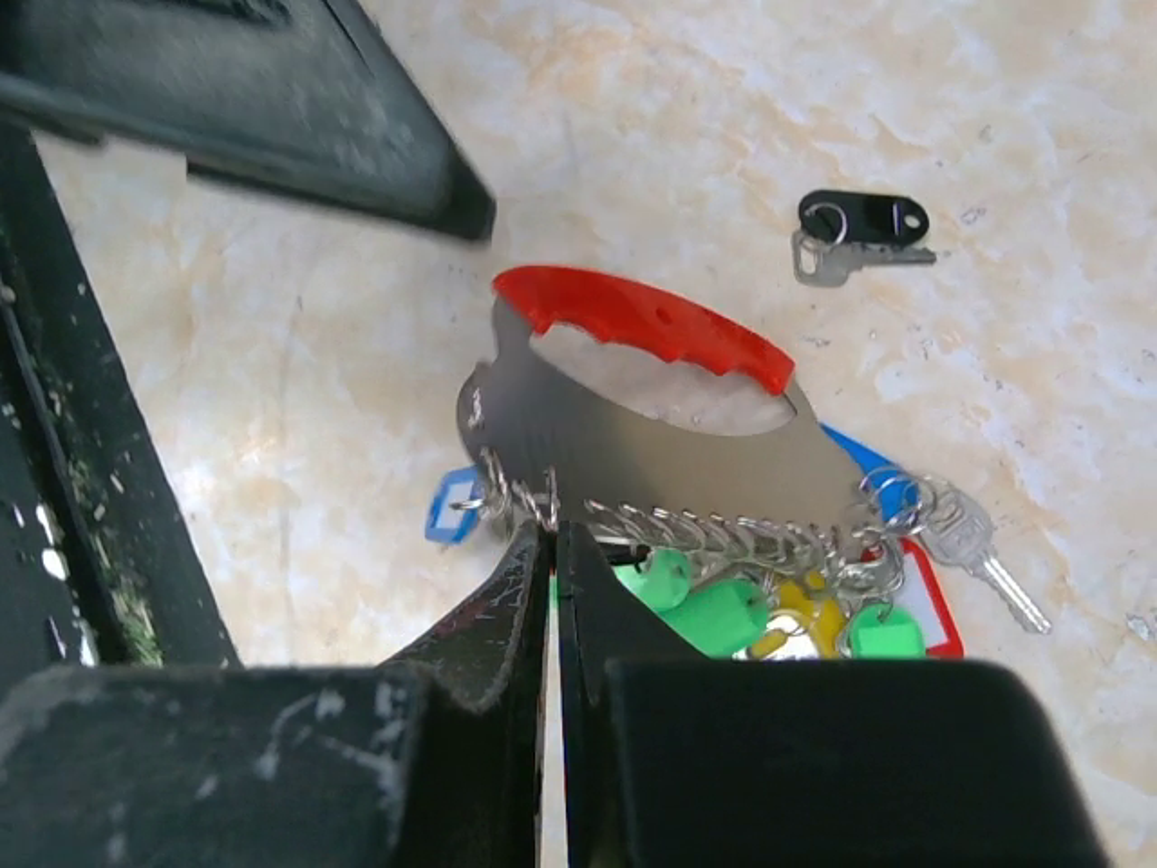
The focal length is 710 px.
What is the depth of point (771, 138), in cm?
28.0
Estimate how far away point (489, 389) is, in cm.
16.5
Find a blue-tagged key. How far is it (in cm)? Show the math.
Location: (447, 525)
Opposite edges: (447, 545), (462, 469)
Apparent span = sqrt((462 - 447)**2 + (545 - 469)**2) = 77 px
Real span ~ 2.7 cm
Distance = focal length * real span / apparent span = 710 * 2.7 / 77 = 24.9 cm
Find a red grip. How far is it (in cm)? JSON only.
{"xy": [611, 308], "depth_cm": 20.4}
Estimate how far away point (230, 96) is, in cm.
10.9
